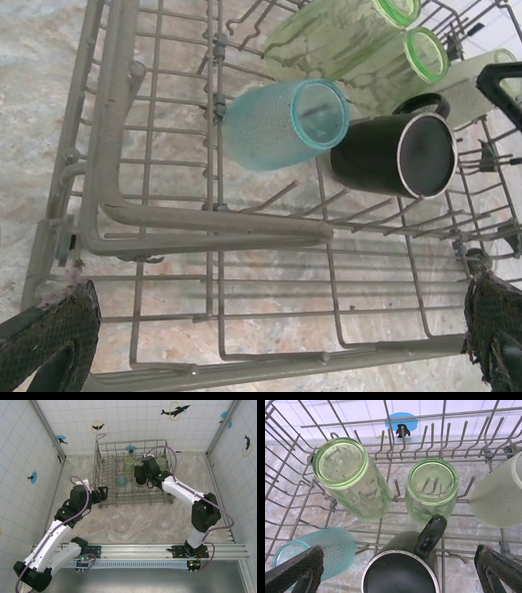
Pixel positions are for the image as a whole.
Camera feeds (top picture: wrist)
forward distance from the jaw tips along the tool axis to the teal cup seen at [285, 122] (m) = 0.190
